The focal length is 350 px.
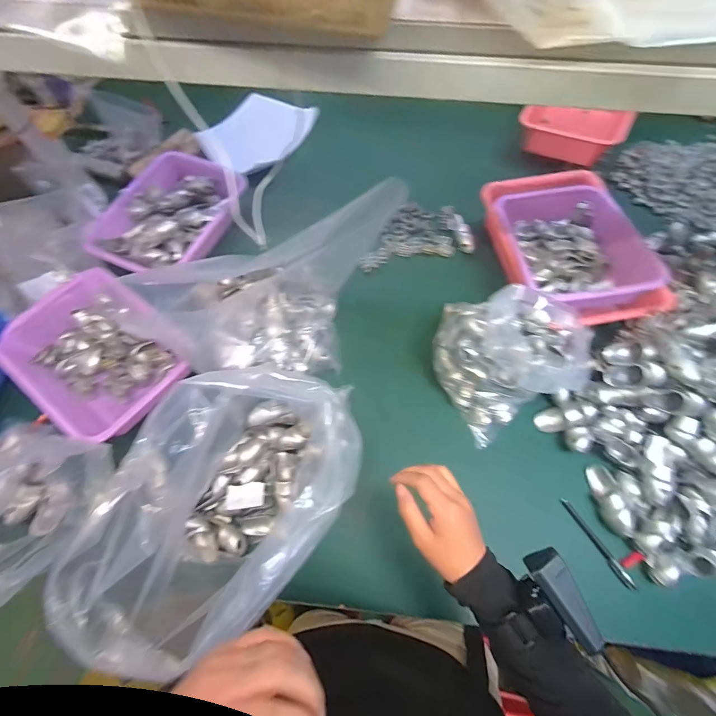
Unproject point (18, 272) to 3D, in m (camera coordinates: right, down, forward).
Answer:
(-0.610, -0.153, 0.637)

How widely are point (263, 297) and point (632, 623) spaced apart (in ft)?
3.203

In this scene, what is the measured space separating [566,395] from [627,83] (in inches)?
17.50

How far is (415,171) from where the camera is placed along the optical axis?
3.617ft

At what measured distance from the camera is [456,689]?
36.5 cm

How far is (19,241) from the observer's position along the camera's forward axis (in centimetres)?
61.1

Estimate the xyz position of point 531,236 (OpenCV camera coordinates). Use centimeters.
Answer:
(35.9, -25.3, 73.6)

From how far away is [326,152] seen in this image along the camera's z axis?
1.035 m

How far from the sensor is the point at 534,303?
0.559 meters

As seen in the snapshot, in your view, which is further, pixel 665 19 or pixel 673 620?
pixel 673 620

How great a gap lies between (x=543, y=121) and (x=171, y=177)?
0.930 m

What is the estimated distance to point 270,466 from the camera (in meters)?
0.571

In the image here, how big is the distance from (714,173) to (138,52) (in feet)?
3.693

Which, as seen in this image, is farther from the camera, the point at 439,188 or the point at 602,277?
the point at 439,188

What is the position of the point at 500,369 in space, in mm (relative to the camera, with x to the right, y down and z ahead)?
(213, 17, 531)

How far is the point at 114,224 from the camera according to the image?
2.411 ft

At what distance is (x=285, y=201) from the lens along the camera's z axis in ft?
3.496

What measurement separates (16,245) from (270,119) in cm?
66.1

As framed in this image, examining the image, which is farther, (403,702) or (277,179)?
(277,179)

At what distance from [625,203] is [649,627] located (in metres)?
0.901

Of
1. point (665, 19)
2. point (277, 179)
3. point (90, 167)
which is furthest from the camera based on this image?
point (277, 179)

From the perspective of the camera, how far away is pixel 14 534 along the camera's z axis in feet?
1.745

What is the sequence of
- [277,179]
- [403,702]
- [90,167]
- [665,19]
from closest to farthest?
[665,19] < [403,702] < [90,167] < [277,179]
